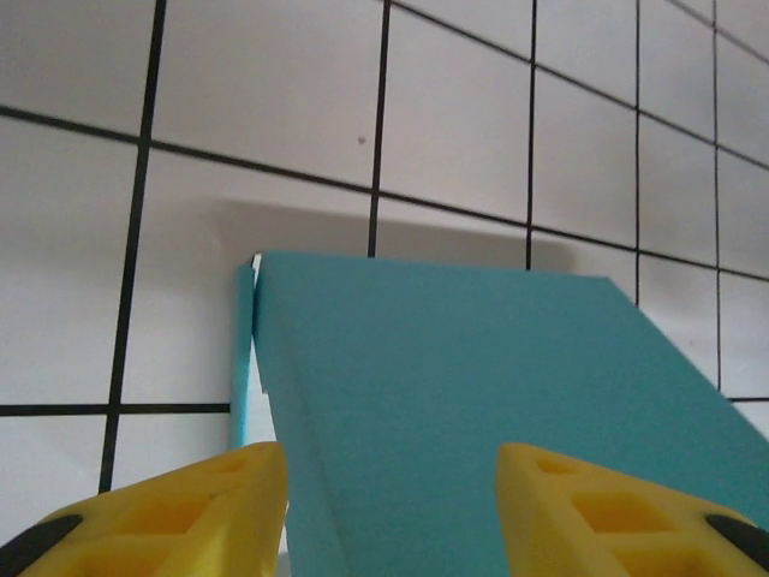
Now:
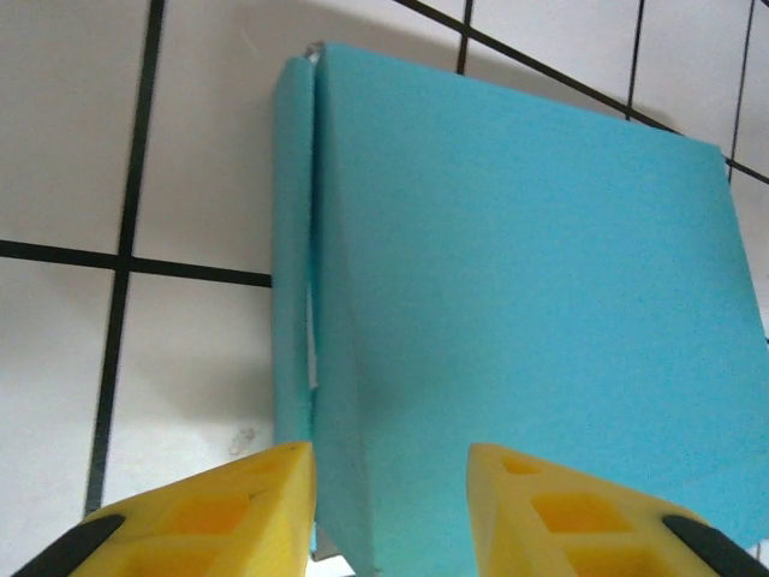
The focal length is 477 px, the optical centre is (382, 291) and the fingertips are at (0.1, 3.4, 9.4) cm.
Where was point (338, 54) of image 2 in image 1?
[276, 258]
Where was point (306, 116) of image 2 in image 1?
[249, 308]
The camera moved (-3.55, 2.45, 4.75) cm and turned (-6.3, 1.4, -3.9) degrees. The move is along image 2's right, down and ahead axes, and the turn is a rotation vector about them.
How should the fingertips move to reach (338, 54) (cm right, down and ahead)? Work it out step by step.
In image 1: (276, 258)
Lens distortion: small
Without the rotation = (276, 258) rotated by (6.3, -1.4, 3.9) degrees = (266, 197)
Shift in y = 197 - 54 = 143 px
Pixels from centre = 197 - 291 = -94 px
Depth = (focal length * move down - pixels from centre * move ahead) / shift = (477 * 2.45 - (-94) * 4.75) / 143 = (1168.65 - (-446.5)) / 143 = 1615.15 / 143 = 11.3 cm
Right of the camera = (x - centre x) * depth / focal length = (338 - 382) * 11.3 / 477 = -1.0 cm
Down from the camera = (y - centre y) * depth / focal length = (54 - 291) * 11.3 / 477 = -5.6 cm
From the fingertips = (right, down, depth) - fingertips = (-1.0, -5.6, 11.3) - (0.1, 3.4, 9.4) = (-1.1, -9.0, 1.9) cm
Between the fingers? no
